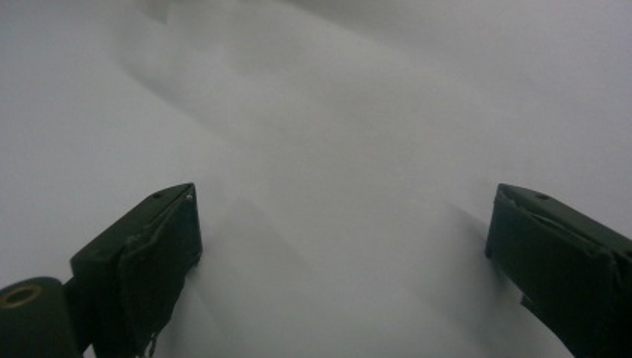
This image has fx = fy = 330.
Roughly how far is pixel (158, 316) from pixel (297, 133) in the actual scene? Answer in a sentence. The 3D distance between pixel (158, 316) and pixel (297, 133) comes to 7.4 cm.
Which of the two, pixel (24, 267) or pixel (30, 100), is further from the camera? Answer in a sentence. Between pixel (24, 267) and pixel (30, 100), the object deeper in the scene is pixel (30, 100).
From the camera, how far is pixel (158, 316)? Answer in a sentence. Looking through the camera, pixel (158, 316) is about 6.8 cm away.
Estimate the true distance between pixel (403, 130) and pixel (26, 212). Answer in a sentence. The actual distance between pixel (403, 130) and pixel (26, 212) is close to 13.3 cm.
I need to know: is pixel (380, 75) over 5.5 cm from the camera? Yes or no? yes
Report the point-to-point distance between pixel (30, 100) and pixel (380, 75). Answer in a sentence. Taking depth into account, pixel (30, 100) and pixel (380, 75) are 14.0 cm apart.
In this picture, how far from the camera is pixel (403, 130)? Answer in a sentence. The distance between the lens and pixel (403, 130) is 12.1 cm.
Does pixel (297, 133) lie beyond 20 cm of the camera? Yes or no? no
